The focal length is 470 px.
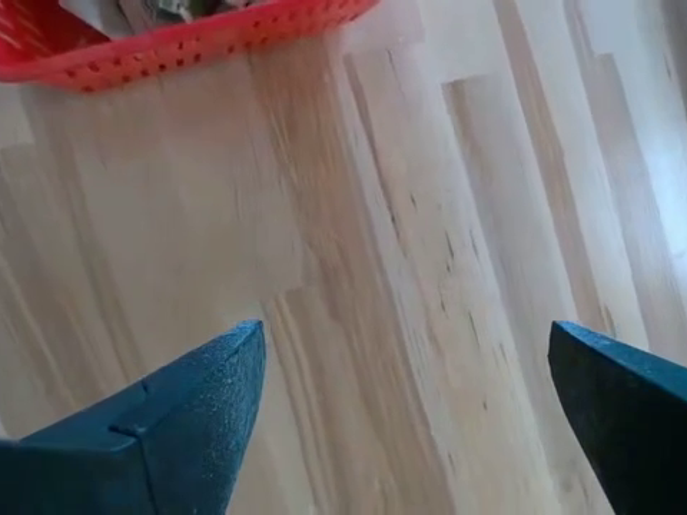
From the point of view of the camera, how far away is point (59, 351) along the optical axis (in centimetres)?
18.4

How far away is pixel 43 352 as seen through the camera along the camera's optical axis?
18.3 cm

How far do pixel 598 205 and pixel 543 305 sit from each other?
2.66 inches

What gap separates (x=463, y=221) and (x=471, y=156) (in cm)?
3.3

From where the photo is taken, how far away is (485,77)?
0.24 m

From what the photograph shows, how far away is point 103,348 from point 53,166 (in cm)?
7.3

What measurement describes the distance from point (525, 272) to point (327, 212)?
112 millimetres

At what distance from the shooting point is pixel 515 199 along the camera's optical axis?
240 mm

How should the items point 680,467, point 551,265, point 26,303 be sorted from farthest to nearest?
point 551,265 > point 26,303 > point 680,467

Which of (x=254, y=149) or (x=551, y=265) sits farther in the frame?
(x=551, y=265)

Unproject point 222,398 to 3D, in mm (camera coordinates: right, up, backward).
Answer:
(-21, -25, -83)

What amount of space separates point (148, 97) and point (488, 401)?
0.21 m

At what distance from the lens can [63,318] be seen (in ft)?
0.61

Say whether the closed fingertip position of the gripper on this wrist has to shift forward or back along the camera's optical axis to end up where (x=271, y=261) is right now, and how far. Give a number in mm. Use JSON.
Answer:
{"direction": "forward", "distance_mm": 98}

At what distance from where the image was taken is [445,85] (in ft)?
0.75

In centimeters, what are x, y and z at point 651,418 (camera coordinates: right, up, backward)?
(4.9, -2.6, -7.1)

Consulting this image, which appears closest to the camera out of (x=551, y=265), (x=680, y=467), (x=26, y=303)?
(x=680, y=467)

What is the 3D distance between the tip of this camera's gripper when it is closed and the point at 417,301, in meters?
0.12

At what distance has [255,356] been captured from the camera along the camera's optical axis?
0.10 m

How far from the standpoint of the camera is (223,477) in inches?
3.34

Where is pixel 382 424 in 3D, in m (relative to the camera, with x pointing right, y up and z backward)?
(0.019, -0.079, -0.219)

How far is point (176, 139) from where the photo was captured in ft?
0.64

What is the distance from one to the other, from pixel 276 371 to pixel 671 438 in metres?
0.16

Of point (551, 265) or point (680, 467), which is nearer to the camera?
point (680, 467)

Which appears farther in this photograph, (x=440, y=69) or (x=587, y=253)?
(x=587, y=253)

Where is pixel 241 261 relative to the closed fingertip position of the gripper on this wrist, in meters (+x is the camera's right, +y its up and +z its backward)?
(-0.060, 0.017, -0.094)

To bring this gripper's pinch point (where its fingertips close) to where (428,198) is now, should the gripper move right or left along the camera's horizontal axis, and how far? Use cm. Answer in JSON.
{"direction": "right", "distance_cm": 2.6}
